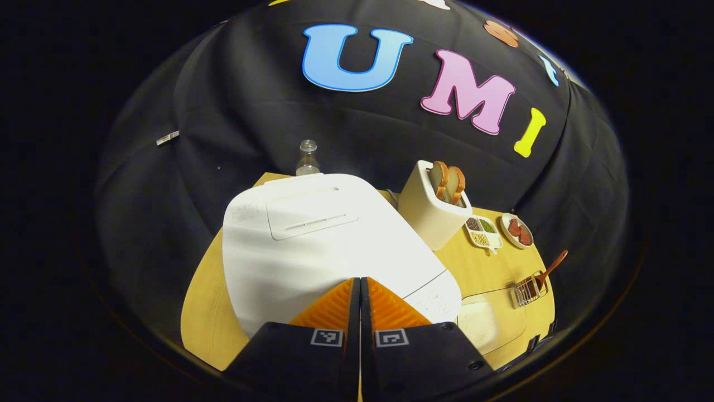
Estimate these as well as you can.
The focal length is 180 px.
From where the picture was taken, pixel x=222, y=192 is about 63.2cm away.
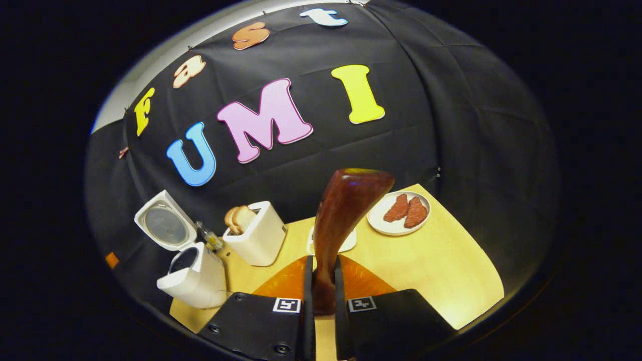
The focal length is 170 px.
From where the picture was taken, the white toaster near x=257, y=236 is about 42.3cm away.
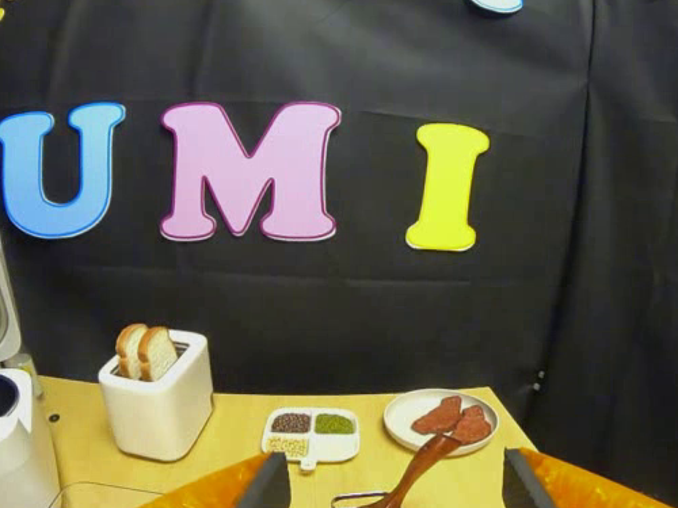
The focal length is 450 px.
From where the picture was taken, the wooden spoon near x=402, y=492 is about 38.2cm away.
